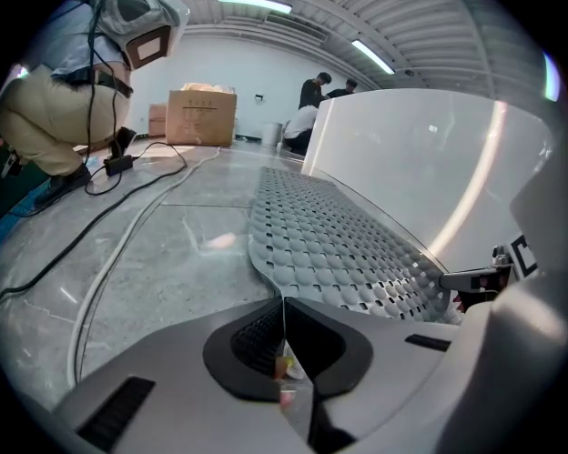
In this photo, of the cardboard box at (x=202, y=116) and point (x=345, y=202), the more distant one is the cardboard box at (x=202, y=116).
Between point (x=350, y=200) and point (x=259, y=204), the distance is 37 cm.
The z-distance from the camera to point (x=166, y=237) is 15 cm.
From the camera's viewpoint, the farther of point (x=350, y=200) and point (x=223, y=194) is point (x=350, y=200).
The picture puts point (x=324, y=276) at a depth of 14 cm.
